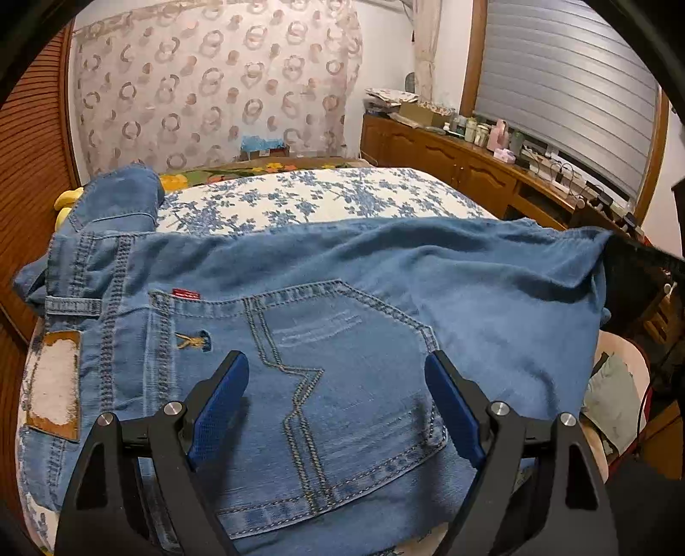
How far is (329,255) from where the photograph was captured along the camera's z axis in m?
0.213

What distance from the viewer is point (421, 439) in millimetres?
112

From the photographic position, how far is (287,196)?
337 mm

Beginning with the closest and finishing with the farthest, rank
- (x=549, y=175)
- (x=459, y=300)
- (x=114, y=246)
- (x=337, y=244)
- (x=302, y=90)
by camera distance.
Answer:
(x=114, y=246), (x=459, y=300), (x=337, y=244), (x=549, y=175), (x=302, y=90)

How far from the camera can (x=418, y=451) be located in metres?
0.106

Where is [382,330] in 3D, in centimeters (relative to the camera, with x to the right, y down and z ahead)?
(2.9, 2.6, 16.5)

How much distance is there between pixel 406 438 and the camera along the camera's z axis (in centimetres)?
11.2

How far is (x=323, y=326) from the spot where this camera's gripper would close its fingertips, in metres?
0.034

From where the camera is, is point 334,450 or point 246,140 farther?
point 246,140

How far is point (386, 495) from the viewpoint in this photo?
0.294ft

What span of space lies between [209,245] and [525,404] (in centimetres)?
24.1

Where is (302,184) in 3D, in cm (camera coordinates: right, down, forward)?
(-5.0, -15.6, 37.4)

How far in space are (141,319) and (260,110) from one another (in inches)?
77.47

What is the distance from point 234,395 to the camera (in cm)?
9.5

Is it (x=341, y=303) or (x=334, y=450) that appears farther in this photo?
(x=341, y=303)

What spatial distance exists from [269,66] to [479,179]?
5.166ft

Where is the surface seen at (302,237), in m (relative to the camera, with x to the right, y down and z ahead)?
(-0.028, -0.042, 0.214)

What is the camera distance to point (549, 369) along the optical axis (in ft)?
0.457

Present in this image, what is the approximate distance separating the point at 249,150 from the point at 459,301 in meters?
1.840

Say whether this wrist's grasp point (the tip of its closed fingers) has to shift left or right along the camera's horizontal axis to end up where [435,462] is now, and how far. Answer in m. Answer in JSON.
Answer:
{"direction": "right", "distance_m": 0.048}

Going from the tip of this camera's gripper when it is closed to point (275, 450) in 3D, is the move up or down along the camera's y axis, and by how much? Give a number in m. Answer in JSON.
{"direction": "down", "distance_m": 0.038}

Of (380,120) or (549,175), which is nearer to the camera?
(549,175)

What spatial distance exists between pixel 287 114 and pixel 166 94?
3.005 feet

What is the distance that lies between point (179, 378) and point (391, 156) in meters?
1.976

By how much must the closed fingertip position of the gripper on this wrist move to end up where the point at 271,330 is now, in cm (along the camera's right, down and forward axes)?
(-3.8, -1.0, 2.5)

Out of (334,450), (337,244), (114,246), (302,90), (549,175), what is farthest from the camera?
(302,90)

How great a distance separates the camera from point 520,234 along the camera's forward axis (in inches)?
11.22
